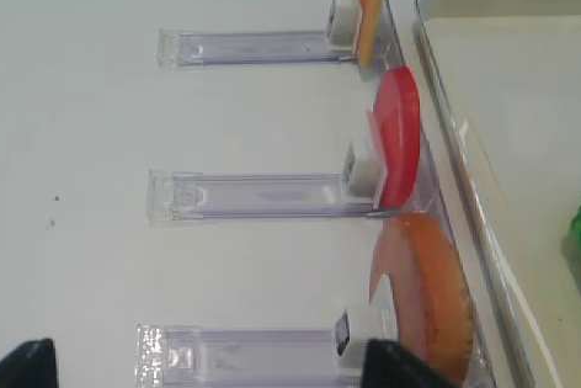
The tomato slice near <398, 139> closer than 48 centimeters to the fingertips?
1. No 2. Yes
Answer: 2.
